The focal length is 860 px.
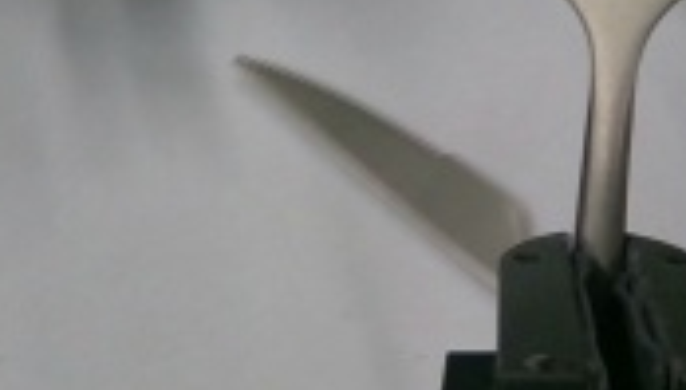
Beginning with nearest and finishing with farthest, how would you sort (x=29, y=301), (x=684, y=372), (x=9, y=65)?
(x=684, y=372) < (x=29, y=301) < (x=9, y=65)

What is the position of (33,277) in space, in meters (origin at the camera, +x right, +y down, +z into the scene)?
(-0.080, 0.022, 0.244)

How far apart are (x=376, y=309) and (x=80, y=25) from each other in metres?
0.15

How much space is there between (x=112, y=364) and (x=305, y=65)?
0.326 feet

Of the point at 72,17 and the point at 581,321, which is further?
the point at 72,17

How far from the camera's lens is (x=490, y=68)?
24.2cm

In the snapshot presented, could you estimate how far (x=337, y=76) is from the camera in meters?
0.26

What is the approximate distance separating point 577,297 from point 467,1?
0.18 metres

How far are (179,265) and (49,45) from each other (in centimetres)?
10.1

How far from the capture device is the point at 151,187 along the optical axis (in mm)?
250

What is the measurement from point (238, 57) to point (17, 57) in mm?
74

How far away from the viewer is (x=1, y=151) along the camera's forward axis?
0.27 metres

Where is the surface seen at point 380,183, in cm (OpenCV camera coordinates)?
(1.1, -0.3, 22.9)

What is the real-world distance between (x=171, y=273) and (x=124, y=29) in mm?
94

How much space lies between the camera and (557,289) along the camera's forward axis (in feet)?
0.29

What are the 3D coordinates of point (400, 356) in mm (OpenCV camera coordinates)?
(14, 38, 202)

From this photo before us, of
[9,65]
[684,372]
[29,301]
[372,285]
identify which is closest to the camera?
[684,372]

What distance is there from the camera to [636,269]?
9.0cm

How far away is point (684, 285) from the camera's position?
0.08m

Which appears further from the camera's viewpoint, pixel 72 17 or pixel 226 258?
pixel 72 17

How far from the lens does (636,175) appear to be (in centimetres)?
21.1

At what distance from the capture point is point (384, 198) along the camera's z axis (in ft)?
0.74
